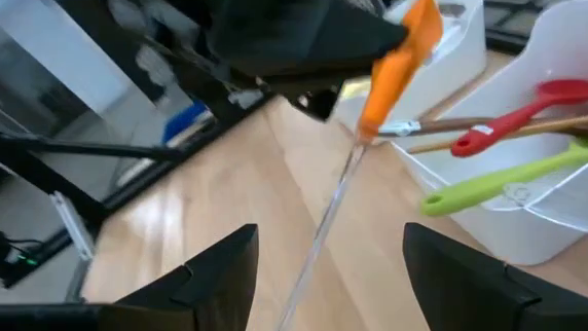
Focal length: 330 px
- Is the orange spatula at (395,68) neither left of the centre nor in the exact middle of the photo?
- Yes.
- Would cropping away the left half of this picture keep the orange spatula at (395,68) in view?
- Yes.
